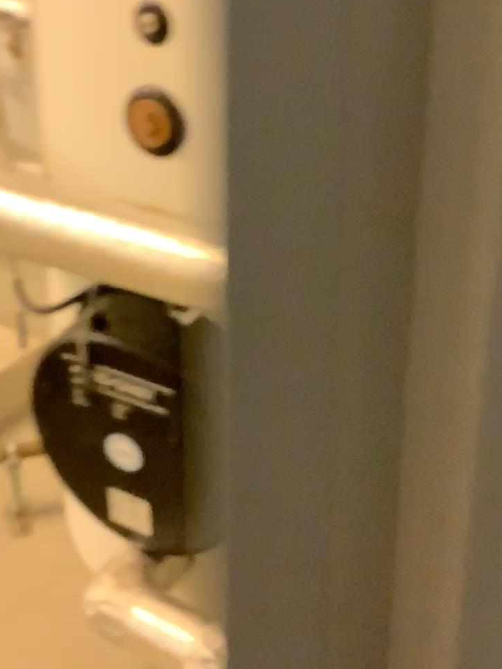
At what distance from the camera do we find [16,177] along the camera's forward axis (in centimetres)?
158

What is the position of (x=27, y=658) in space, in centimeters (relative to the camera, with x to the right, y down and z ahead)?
(-37, 53, 189)

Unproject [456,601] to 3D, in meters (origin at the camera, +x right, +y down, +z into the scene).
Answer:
(0.03, 0.04, 0.16)

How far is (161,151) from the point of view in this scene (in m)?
1.55

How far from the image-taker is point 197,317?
1.58 meters

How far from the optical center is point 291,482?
18cm

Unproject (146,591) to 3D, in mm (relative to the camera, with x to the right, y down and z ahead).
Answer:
(-164, 398, 1783)

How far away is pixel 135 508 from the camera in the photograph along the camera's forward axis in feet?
5.81

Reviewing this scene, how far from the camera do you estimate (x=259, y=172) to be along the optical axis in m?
0.17

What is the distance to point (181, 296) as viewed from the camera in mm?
1420

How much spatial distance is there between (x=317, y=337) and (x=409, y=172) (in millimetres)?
30

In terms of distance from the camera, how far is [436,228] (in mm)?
145

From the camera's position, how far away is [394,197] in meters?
0.16
